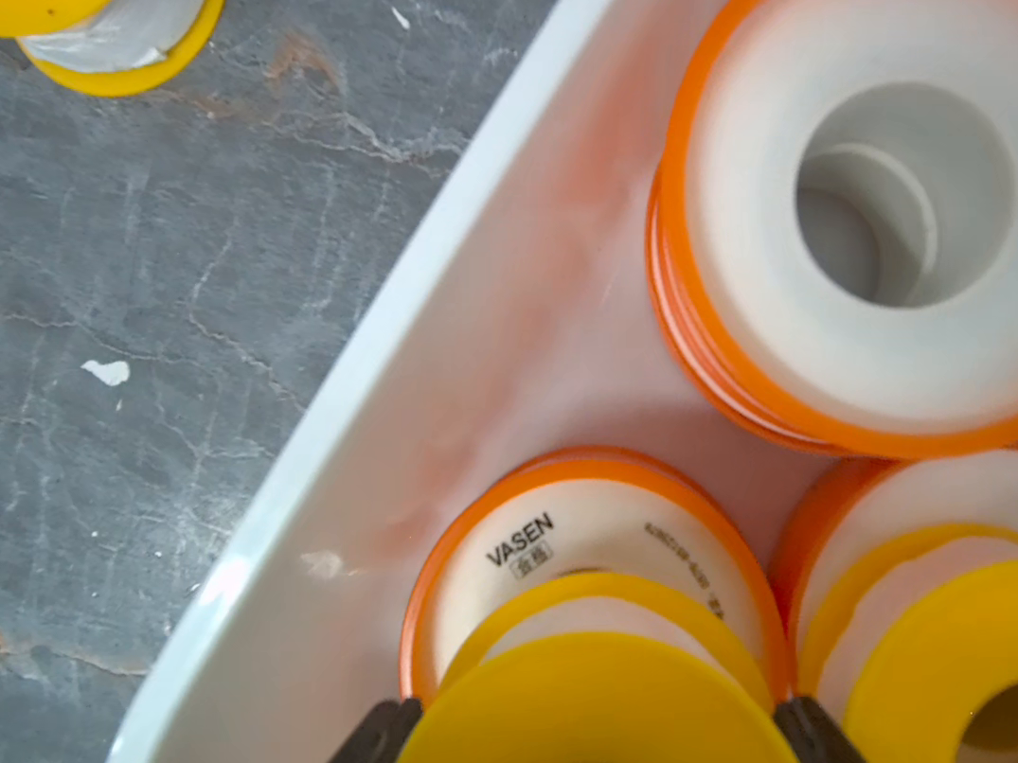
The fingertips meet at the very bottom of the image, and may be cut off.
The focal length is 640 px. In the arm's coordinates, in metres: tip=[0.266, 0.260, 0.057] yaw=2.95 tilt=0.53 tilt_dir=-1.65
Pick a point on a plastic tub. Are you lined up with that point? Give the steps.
Plastic tub: pixel (452, 353)
Spot straight below the gripper: (612, 625)
Error right in the image: about -0.022 m
Error up in the image: about 0.053 m
Image right, in the arm's axes = (cos(yaw), sin(yaw)) = (cos(2.95), sin(2.95)) = (-0.982, 0.190)
Image up, in the arm's axes = (-sin(yaw), cos(yaw)) = (-0.190, -0.982)
Move = error right * image right + error up * image up = -0.022 * (-0.982, 0.190) + 0.053 * (-0.190, -0.982) = (0.012, -0.056) m
Target = tip + move = (0.266, 0.260) + (0.012, -0.056) = (0.278, 0.204) m
Distance to move = sqrt(0.012^2 + (-0.056)^2) = 0.057 m
Lined up (within 0.02 m)? 0.057 >= 0.02, so no
